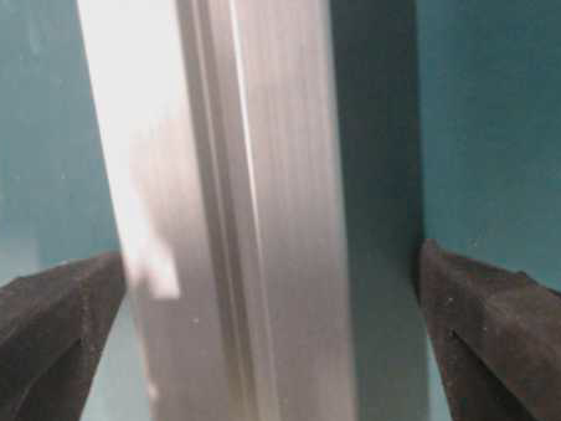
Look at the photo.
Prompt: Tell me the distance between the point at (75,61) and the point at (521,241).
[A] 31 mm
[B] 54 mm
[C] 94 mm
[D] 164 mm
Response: [C] 94 mm

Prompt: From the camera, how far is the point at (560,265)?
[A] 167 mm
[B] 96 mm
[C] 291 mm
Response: [A] 167 mm

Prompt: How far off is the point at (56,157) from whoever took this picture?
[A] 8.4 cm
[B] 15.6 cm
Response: [B] 15.6 cm

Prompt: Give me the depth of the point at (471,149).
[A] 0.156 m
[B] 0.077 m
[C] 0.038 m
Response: [A] 0.156 m

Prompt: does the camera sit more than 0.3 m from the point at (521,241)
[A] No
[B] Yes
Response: [A] No

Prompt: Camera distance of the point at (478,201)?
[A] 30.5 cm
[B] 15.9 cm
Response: [B] 15.9 cm

